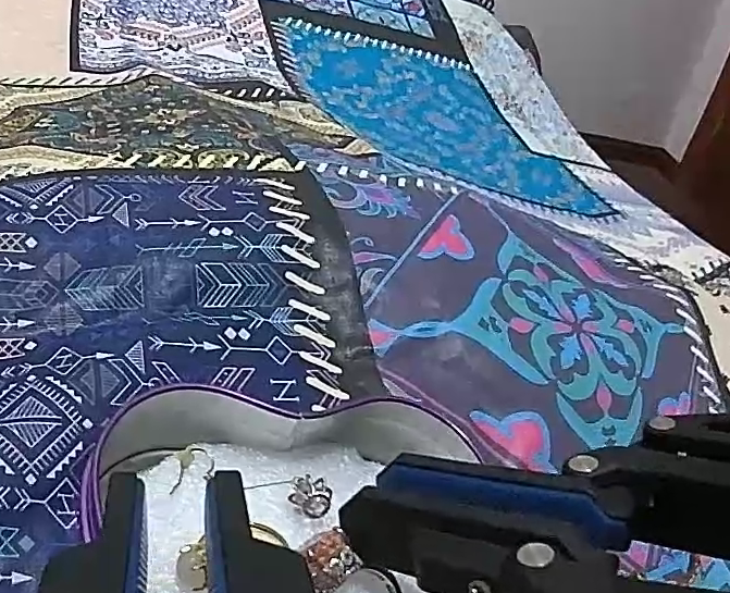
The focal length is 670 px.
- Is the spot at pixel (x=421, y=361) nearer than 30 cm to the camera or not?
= Yes.
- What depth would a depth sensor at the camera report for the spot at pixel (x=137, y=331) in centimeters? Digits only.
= 19.5
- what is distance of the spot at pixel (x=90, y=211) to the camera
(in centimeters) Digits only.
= 22.0
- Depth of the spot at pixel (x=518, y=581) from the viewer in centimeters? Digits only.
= 10.6
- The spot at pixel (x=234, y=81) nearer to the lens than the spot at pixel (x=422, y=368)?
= No.
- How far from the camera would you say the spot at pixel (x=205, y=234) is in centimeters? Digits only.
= 22.6
